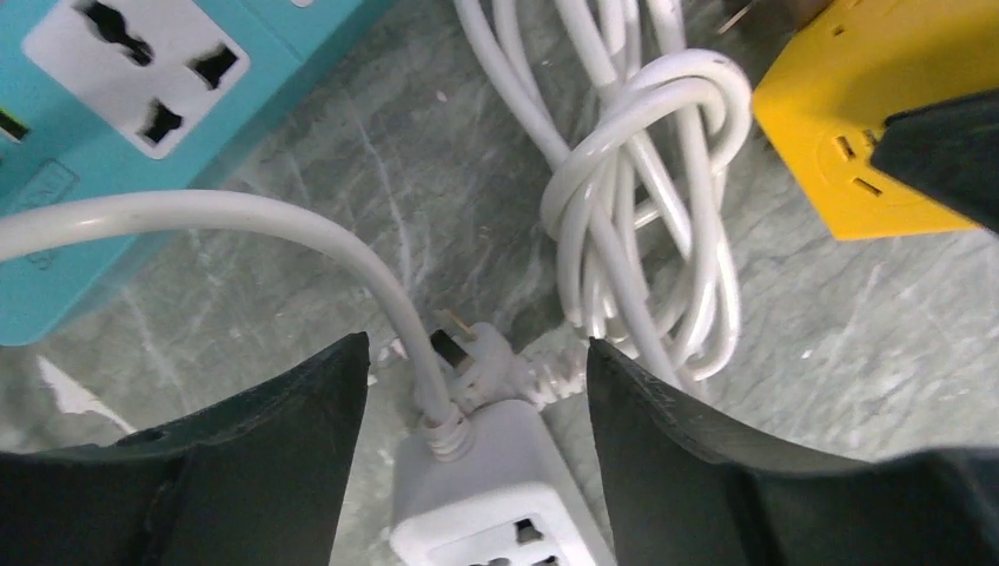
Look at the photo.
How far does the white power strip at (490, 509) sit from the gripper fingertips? 0.044 metres.
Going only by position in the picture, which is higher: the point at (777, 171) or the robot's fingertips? The point at (777, 171).
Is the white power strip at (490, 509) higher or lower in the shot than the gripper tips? Lower.
